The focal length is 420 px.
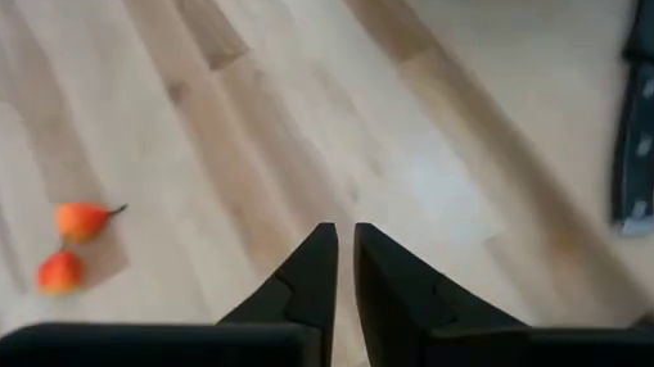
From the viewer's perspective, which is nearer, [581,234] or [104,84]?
[581,234]

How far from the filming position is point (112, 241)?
335mm

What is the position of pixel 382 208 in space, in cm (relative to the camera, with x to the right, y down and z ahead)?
(4.1, 1.9, 31.6)

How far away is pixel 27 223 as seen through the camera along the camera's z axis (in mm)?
347

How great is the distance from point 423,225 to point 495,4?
162 millimetres

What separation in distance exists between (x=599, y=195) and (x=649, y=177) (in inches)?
1.02

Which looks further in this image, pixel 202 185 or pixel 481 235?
pixel 202 185

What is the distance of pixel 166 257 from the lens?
327 mm

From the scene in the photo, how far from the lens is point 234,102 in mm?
350

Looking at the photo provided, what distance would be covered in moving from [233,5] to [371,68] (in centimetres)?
14.3

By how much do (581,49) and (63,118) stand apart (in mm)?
418

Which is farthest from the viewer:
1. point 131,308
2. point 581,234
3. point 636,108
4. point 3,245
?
point 3,245

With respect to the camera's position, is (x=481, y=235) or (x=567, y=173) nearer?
(x=567, y=173)

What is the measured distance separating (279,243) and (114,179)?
15.5 cm

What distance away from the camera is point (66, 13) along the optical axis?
39.4cm

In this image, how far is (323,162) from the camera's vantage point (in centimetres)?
32.9

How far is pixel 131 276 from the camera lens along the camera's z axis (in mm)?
326

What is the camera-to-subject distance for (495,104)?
277 millimetres

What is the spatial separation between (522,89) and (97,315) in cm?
35.3

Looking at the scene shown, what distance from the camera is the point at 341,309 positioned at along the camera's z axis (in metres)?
0.304

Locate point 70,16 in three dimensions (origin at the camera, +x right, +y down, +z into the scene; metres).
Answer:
(-0.254, -0.166, 0.393)

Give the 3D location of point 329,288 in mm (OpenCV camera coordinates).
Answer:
(0, 18, 74)

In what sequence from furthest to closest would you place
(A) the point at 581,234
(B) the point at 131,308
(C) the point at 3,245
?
(C) the point at 3,245 > (B) the point at 131,308 > (A) the point at 581,234
